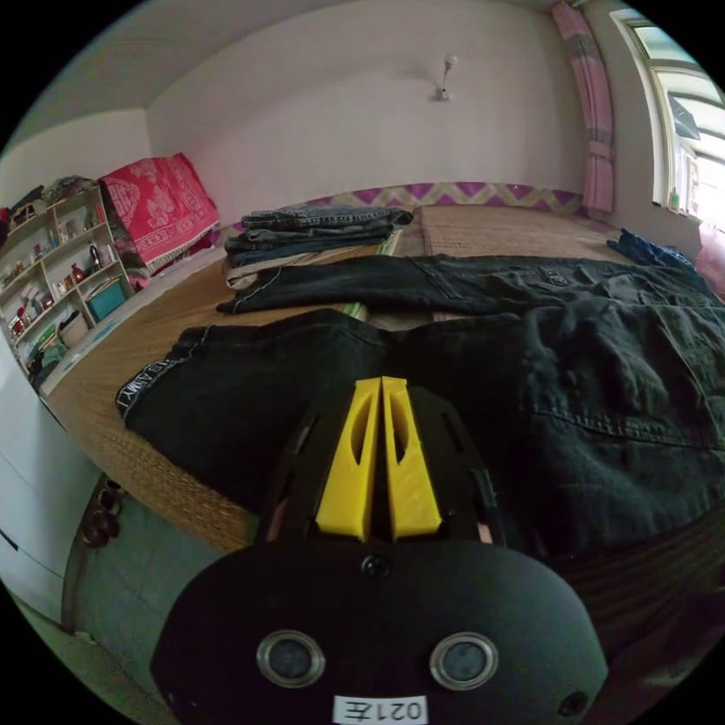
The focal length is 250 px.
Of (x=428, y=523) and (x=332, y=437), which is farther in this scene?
(x=332, y=437)

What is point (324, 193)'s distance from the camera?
1862mm

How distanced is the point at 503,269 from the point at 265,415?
418 millimetres

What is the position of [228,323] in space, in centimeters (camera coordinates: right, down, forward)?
(-20.5, -6.1, 35.0)

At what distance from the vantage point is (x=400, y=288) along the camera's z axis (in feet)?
1.051

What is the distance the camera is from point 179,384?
22.0cm

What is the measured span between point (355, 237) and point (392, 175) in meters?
1.684

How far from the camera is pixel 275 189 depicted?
1.861 meters

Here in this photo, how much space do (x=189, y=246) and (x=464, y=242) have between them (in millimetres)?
2100

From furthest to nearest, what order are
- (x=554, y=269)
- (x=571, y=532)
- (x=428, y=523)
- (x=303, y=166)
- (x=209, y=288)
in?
(x=303, y=166)
(x=209, y=288)
(x=554, y=269)
(x=571, y=532)
(x=428, y=523)

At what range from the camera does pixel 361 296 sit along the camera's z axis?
30.8cm

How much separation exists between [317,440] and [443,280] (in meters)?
0.323

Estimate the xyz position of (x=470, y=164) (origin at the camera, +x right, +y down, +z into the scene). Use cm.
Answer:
(80.0, -157.5, 147.2)

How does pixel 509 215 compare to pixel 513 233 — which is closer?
pixel 513 233

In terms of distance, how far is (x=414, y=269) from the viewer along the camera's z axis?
1.271 feet

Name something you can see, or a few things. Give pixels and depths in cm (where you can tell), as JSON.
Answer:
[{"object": "woven mat", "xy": [137, 336]}, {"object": "black jeans", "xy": [575, 388], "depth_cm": 14.1}]

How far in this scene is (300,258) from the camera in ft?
1.688

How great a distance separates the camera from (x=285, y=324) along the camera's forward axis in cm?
25.8
